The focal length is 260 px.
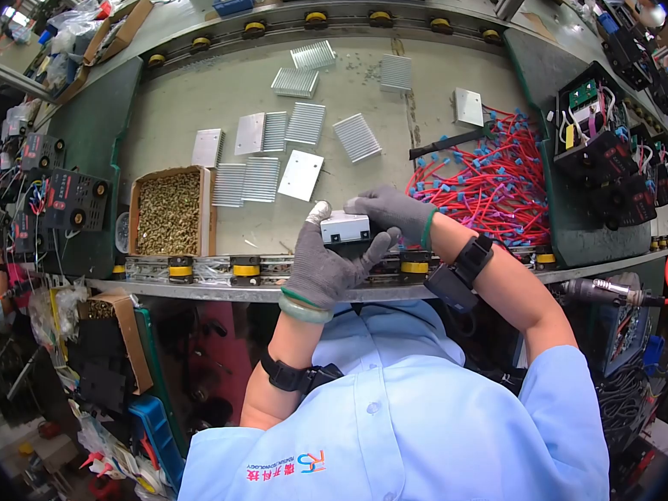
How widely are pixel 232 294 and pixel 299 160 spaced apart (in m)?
0.266

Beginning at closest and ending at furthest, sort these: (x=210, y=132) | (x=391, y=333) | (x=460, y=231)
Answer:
(x=460, y=231)
(x=391, y=333)
(x=210, y=132)

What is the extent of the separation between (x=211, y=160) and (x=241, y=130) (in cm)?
8.8

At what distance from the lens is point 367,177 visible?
476 millimetres

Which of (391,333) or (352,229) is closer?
(352,229)

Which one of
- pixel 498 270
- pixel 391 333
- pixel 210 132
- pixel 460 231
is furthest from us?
pixel 210 132

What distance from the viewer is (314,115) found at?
1.480 ft

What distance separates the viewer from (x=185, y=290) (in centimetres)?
42.0

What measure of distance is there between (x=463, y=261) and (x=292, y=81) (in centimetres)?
45.8

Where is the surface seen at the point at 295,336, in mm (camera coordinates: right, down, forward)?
(-47, 106, 308)

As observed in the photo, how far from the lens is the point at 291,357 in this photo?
1.006 feet

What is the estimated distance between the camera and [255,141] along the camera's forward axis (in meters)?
0.450

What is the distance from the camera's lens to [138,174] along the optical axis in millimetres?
520

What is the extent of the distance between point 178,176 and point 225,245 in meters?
0.185

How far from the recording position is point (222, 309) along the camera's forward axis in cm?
82.5

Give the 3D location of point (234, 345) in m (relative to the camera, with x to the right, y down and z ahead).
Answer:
(-0.354, 0.340, 0.850)

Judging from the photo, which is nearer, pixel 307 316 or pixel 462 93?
pixel 307 316

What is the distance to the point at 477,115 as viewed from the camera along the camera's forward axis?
0.436 m

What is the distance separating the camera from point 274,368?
0.304 m

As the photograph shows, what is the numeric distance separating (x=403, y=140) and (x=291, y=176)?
0.749 ft

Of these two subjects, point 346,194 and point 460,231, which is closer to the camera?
point 460,231

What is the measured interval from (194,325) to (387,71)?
871 millimetres

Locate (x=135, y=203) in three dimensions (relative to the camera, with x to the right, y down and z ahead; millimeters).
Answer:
(-452, -102, 467)
